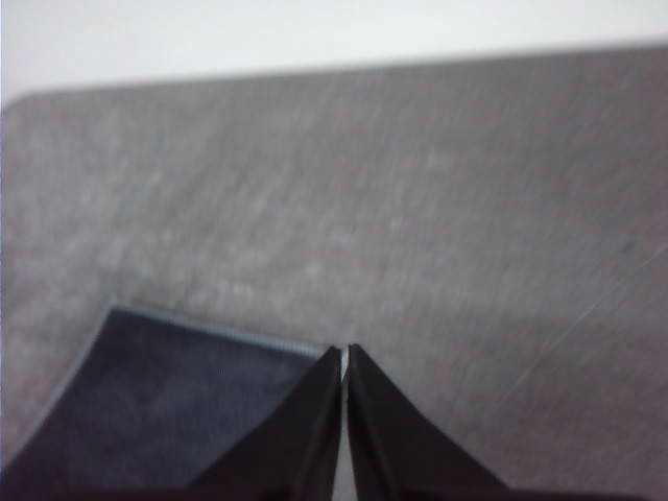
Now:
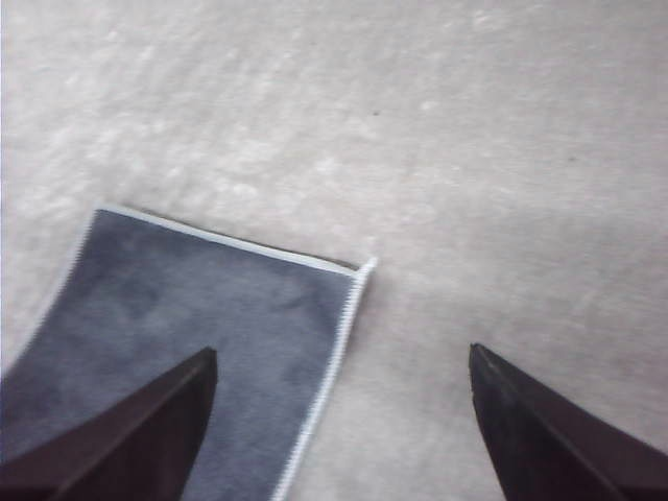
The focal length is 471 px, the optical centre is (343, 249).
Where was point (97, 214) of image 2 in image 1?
[110, 312]
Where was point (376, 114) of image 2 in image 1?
[353, 230]
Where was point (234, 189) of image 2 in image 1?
[234, 289]
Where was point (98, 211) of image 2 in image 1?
[111, 309]
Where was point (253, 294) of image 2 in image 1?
[250, 379]
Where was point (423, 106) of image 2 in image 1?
[390, 225]
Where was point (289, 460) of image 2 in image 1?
out of view
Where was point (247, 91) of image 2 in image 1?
[246, 210]
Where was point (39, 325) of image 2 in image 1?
[47, 413]
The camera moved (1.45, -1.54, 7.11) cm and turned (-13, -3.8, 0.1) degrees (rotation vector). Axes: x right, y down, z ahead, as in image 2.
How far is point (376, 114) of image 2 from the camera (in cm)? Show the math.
In image 1: (353, 230)
Lens distortion: small
Without the rotation = (353, 230) rotated by (13, 3.8, -0.1) degrees = (385, 120)
Shift in x = 385 - 376 = 9 px, too small to triangulate
Depth by eye ~ 36.7 cm
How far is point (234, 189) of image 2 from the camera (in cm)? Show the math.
In image 1: (234, 289)
Lens distortion: small
Without the rotation = (234, 289) rotated by (13, 3.8, -0.1) degrees = (266, 182)
Shift in x = 266 - 234 = 32 px
Pixels from centre = 266 - 343 = -77 px
Depth = (focal length * move right - pixels from centre * move ahead) / shift = (471 * 1.45 - (-77) * 7.11) / 32 = (682.95 - (-547.47)) / 32 = 1230.42 / 32 = 38.5 cm
